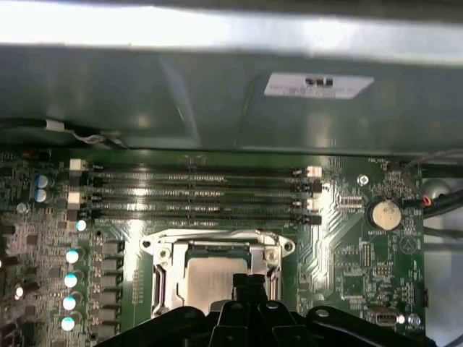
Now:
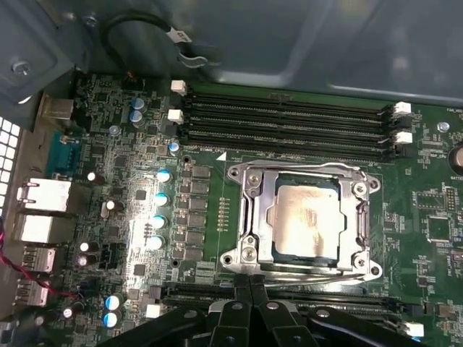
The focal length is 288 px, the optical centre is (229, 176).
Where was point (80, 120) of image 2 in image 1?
out of view
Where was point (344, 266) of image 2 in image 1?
hidden
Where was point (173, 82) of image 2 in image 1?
[71, 161]
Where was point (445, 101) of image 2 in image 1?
[366, 152]
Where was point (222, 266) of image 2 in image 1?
hidden
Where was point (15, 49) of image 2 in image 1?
out of view
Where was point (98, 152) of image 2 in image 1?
[8, 232]
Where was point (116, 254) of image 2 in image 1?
[35, 333]
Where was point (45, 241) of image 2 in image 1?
out of view
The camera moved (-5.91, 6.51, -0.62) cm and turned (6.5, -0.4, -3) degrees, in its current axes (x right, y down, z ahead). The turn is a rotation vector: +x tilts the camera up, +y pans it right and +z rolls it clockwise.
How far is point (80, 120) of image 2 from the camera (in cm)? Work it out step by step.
Match in image 1: out of view, so can't triangulate
Depth ≈ 17.8 cm
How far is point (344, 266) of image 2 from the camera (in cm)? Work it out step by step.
Match in image 1: hidden, so can't triangulate
Depth ≈ 17.5 cm
